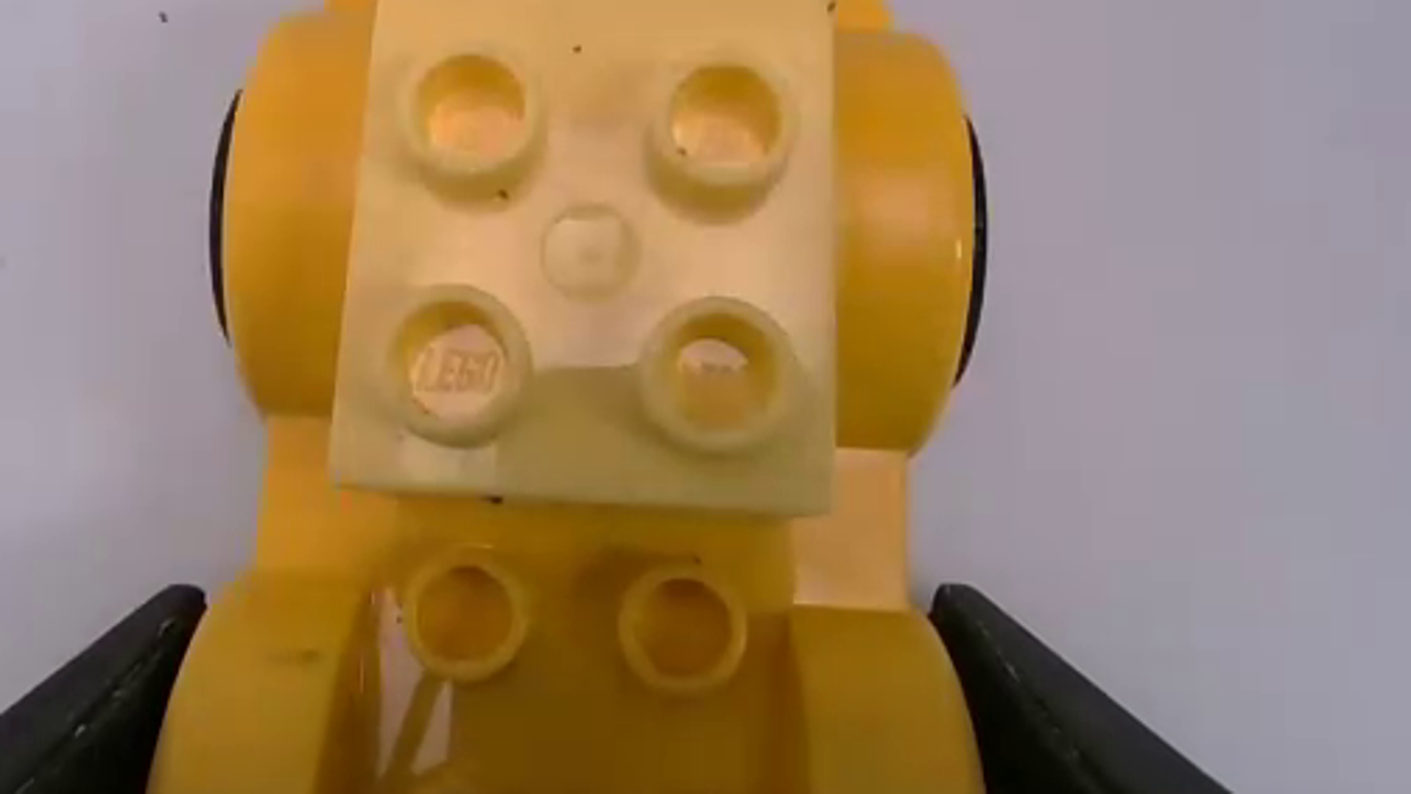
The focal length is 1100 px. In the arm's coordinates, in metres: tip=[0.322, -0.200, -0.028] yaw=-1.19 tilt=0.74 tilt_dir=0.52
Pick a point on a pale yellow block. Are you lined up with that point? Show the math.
Pale yellow block: at (588, 255)
Going straight down, the gripper lands at: (554, 652)
Gap right in the image ≈ 0.006 m
Gap up in the image ≈ 0.027 m
Image right, in the arm's axes = (cos(yaw), sin(yaw)) = (cos(-1.19), sin(-1.19)) = (0.372, -0.928)
Image up, in the arm's axes = (-sin(yaw), cos(yaw)) = (0.928, 0.372)
Move = gap right × image right + gap up × image up = 0.006 × (0.372, -0.928) + 0.027 × (0.928, 0.372) = (0.027, 0.004) m
Goal = tip + move = (0.322, -0.200) + (0.027, 0.004) = (0.349, -0.196) m
Length of the move = √(0.027² + 0.004²) = 0.027 m
Lined up (within 0.02 m)? 0.027 ≥ 0.02, so no
